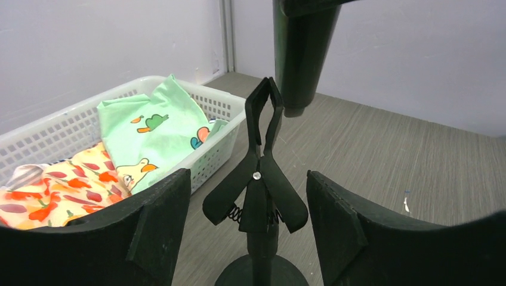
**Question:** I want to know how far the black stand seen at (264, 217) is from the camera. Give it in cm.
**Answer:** about 12.3 cm

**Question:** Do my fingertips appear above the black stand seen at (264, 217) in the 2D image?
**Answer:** yes

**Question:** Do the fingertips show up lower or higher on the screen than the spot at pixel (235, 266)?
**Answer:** higher

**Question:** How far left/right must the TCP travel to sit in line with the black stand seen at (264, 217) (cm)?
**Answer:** right by 0.8 cm

